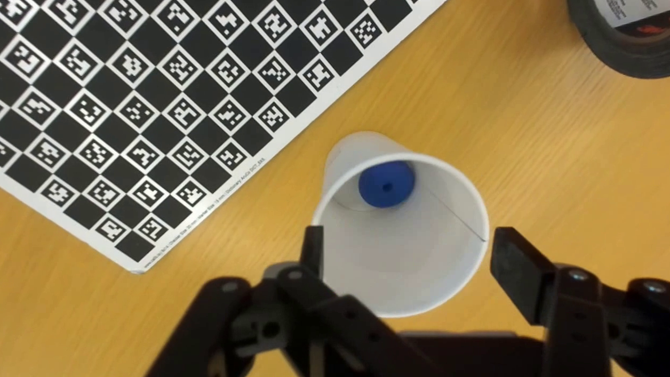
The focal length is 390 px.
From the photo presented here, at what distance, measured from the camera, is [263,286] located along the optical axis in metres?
0.12

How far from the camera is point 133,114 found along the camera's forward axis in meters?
0.25

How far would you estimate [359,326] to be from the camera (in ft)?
0.29

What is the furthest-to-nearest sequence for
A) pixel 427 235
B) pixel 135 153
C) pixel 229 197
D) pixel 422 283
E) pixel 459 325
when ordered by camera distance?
1. pixel 459 325
2. pixel 229 197
3. pixel 135 153
4. pixel 427 235
5. pixel 422 283

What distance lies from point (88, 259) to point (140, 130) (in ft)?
0.39

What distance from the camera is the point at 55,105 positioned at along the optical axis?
0.783ft

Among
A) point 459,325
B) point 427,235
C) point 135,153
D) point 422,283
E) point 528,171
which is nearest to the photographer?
point 422,283

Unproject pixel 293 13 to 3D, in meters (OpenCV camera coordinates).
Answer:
(-0.025, -0.105, 0.236)

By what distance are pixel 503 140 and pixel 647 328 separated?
0.20 meters

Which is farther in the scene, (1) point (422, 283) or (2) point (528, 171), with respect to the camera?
(2) point (528, 171)

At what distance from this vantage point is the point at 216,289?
11.0 centimetres

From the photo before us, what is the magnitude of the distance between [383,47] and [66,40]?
0.610 ft

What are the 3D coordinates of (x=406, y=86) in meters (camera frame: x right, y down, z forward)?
(0.049, -0.070, 0.268)

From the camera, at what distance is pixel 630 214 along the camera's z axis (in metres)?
0.33

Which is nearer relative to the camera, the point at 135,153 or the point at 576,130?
the point at 135,153

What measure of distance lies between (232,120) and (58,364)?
0.27 meters

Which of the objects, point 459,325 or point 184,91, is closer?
point 184,91

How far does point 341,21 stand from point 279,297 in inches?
7.30

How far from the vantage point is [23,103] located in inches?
9.28

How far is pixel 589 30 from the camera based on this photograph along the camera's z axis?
24.4 centimetres

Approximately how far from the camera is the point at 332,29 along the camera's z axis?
0.24m

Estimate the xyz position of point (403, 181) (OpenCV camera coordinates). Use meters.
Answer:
(0.049, -0.005, 0.277)

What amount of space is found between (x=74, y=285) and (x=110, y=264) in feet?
0.11
